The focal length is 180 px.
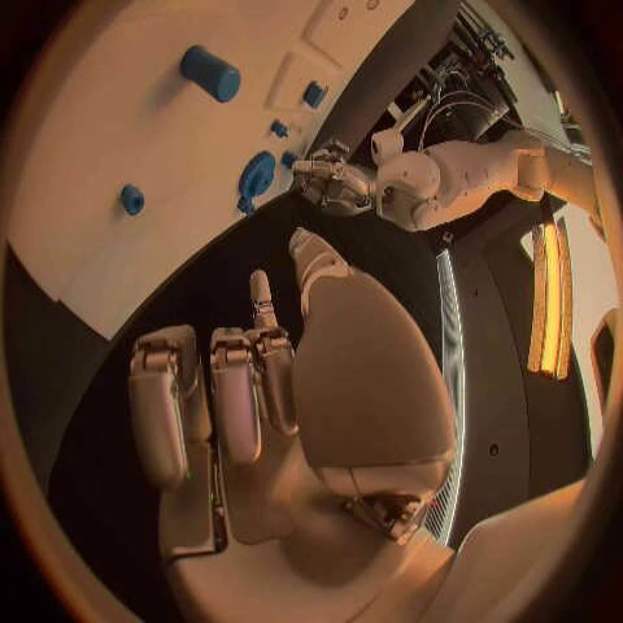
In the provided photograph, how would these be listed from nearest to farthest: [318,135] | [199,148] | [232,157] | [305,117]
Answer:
1. [199,148]
2. [232,157]
3. [305,117]
4. [318,135]

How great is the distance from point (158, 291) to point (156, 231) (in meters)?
0.089

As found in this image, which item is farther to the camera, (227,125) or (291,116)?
(291,116)

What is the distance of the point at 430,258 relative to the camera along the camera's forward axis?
1.884 m

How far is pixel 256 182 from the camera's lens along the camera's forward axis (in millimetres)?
203

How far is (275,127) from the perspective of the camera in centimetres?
16.2

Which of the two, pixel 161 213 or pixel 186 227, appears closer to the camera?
pixel 161 213

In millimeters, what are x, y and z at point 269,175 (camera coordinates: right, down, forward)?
(-53, -152, 213)

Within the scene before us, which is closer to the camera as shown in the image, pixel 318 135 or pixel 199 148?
pixel 199 148

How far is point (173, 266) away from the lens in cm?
18.3

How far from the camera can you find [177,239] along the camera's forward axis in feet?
0.523

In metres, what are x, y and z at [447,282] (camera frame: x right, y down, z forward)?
(1.660, -0.277, 1.680)

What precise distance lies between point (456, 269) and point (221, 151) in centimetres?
249.8

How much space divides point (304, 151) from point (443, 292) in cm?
208.4

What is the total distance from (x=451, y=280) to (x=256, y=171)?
229.5cm

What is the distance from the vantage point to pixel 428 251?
195.8 centimetres

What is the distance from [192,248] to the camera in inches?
7.92

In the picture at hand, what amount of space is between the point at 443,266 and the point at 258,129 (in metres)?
2.529

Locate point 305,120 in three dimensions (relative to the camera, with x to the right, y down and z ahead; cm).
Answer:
(-0.3, -22.6, 19.9)

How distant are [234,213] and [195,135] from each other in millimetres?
150

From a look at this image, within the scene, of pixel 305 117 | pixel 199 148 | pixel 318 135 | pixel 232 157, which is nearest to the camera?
pixel 199 148

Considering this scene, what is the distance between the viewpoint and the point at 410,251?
1.579 metres

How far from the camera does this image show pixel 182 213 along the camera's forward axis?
0.141m
